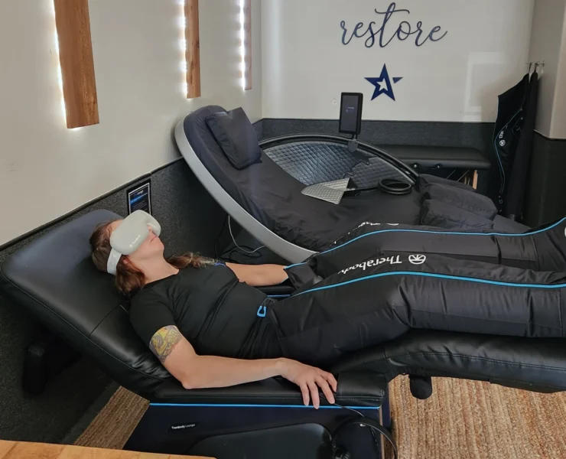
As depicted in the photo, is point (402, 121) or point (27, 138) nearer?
point (27, 138)

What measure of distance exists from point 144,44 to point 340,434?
1.64 metres

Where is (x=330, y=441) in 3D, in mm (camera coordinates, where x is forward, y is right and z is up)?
(1160, 107, -474)

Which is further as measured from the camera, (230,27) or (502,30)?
(502,30)

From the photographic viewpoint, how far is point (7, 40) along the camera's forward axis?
1295mm

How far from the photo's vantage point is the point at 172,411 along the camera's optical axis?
1215 millimetres

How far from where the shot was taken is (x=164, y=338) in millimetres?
1259

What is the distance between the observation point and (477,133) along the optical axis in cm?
399

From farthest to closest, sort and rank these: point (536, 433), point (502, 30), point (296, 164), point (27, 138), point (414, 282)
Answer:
1. point (502, 30)
2. point (296, 164)
3. point (536, 433)
4. point (27, 138)
5. point (414, 282)

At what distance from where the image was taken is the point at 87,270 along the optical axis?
4.56 feet

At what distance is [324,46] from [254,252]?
1.80 meters

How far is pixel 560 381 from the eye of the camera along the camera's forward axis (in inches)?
40.9

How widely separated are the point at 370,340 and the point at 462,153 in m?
2.88

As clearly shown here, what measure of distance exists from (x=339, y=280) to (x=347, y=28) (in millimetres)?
3198

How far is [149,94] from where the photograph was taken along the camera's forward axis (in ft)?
7.00

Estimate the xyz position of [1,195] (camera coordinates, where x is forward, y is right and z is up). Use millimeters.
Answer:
(1297, -704, 85)

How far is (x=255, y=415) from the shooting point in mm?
1179

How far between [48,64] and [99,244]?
1.76 feet

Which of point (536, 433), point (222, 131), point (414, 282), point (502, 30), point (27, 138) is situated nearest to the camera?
point (414, 282)

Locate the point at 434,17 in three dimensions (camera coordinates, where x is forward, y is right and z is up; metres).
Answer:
(3.84, 1.12, 1.56)

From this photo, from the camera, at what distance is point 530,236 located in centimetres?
148

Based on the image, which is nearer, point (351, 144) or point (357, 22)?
point (351, 144)

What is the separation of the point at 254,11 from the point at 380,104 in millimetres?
1178
